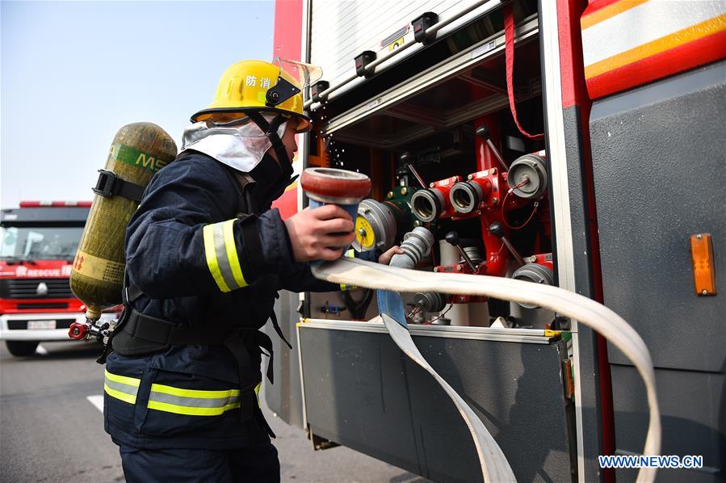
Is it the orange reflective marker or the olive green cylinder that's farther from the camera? the olive green cylinder
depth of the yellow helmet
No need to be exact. 168cm
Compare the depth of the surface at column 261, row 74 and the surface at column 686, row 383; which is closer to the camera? the surface at column 686, row 383
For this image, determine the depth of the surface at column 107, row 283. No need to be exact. 175cm
